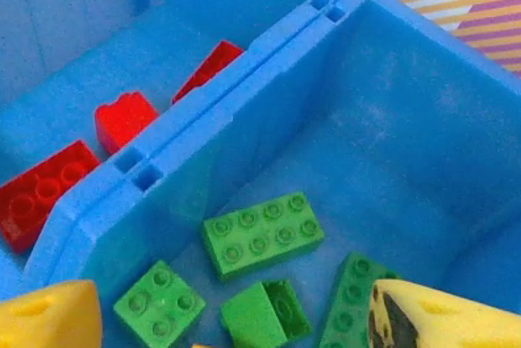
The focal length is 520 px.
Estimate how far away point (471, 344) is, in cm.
6.8
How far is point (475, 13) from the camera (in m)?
0.28
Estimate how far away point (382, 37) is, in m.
0.28
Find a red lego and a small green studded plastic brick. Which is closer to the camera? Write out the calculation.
Red lego: at (17, 206), depth ≈ 27.7 cm
Small green studded plastic brick: at (161, 307), depth ≈ 24.0 cm
Depths: 24.0 < 27.7
Answer: small green studded plastic brick
